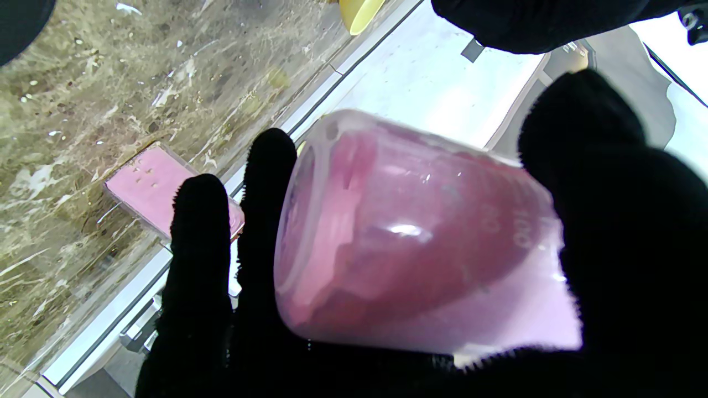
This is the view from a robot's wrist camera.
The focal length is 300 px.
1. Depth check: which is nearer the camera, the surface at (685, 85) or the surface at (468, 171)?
surface at (468, 171)
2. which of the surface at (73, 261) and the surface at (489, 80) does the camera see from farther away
surface at (489, 80)
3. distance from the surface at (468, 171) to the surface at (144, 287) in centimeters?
54.7
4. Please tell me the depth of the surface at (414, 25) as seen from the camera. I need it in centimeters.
68.9
